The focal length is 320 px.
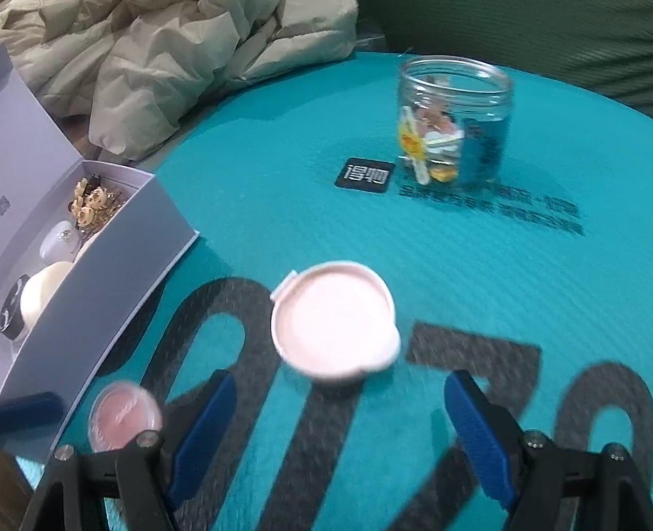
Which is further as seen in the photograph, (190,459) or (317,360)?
(317,360)

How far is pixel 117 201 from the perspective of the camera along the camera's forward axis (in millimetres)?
232

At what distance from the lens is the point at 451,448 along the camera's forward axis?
116 mm

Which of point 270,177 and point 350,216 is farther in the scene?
point 270,177

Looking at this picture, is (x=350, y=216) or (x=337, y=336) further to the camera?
(x=350, y=216)

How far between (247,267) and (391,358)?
0.362ft

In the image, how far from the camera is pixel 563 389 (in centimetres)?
11.7

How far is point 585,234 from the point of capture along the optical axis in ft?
0.541

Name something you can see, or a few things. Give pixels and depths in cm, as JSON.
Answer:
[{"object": "pink compact", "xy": [335, 319], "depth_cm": 14.5}]

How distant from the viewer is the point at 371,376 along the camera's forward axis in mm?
144

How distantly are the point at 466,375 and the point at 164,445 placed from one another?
0.102 m

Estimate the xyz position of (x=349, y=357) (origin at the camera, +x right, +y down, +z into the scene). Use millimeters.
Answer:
(10, 39, 132)

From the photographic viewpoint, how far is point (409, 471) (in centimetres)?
11.4

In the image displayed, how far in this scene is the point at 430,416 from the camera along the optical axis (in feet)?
0.417

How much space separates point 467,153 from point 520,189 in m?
0.060

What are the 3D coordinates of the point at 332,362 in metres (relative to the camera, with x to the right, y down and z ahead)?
(0.002, 0.041, 0.132)

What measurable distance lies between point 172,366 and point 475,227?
0.665 feet

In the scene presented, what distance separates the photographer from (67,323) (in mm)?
141
